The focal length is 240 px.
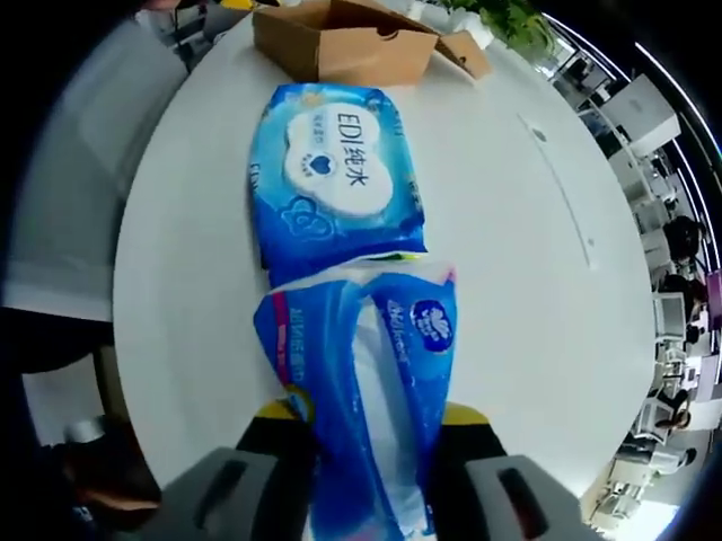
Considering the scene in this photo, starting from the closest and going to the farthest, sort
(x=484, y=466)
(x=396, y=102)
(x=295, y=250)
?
(x=484, y=466) < (x=295, y=250) < (x=396, y=102)

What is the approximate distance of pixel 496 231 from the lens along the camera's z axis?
202 mm

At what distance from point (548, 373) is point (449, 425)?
19.5 cm

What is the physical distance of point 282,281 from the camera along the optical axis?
124 mm

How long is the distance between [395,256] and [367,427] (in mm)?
95

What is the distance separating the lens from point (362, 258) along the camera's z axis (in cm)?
13.2

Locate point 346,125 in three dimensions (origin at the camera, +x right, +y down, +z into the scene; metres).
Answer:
(-0.018, -0.123, 0.146)

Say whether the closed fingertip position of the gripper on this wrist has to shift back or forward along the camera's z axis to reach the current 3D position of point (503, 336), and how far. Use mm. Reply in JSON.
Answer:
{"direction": "forward", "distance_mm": 54}

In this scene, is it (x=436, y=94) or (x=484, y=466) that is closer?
(x=484, y=466)

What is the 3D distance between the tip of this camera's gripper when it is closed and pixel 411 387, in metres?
0.06

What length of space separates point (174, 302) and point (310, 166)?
0.456 ft

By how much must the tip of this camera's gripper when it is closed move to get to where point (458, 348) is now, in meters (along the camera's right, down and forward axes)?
(0.056, -0.010, 0.043)

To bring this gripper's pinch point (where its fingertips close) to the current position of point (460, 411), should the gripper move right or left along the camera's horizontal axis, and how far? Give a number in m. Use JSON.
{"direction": "right", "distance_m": 0.026}

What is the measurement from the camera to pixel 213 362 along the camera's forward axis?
0.13 meters

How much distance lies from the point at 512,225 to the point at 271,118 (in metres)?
0.24

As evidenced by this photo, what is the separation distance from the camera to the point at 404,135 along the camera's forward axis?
157 mm

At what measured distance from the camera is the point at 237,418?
128 mm

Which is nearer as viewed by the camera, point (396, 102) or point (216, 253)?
point (216, 253)

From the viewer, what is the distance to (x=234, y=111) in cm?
17.3

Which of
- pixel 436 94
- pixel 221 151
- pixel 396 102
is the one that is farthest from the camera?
pixel 436 94

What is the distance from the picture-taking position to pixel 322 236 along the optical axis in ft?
0.43

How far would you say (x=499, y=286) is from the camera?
190 mm

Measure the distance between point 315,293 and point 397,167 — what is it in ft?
0.38

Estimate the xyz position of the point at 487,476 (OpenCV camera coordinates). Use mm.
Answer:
(33, 53, 46)

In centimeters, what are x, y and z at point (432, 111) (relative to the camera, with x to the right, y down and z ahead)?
(7.5, -22.1, 22.5)

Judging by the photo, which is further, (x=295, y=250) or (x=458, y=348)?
(x=458, y=348)

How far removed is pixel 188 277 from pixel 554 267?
1.163ft
